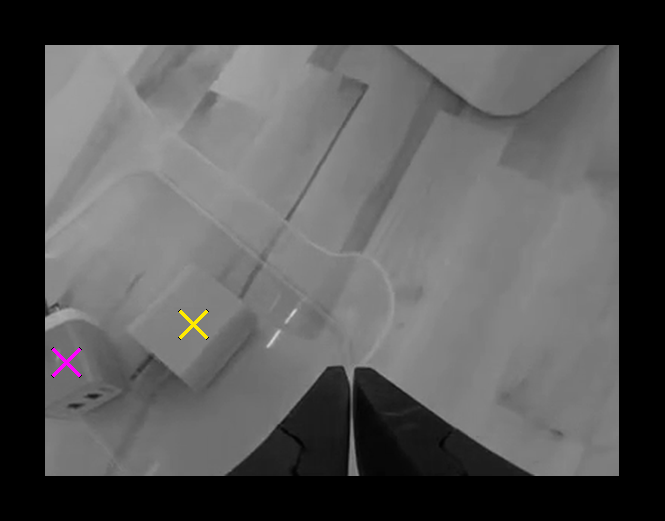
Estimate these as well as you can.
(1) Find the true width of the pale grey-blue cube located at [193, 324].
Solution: 43 mm
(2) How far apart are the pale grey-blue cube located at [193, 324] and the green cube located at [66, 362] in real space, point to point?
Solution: 56 mm
